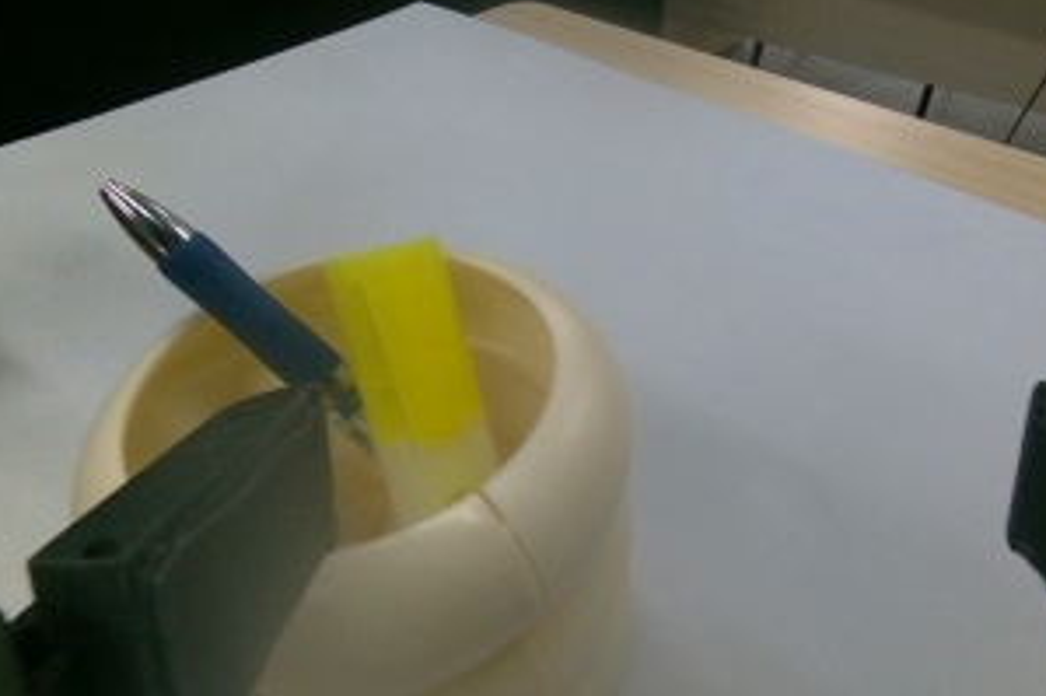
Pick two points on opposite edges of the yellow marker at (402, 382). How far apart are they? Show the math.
Actual size ≈ 2.2 cm
Opposite edges: (363, 394), (470, 363)
Apparent size = √((470 − 363)² + (394 − 363)²) = 111 px
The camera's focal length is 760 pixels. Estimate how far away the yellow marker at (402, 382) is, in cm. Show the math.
Depth = focal length × actual size / apparent size = 760 × 2.2 / 111 = 15.1 cm
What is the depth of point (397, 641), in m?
0.116
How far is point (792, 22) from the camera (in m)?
1.487
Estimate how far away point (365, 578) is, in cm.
11.3
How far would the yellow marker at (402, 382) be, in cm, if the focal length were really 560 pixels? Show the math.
Depth = focal length × actual size / apparent size = 560 × 2.2 / 111 = 11.1 cm
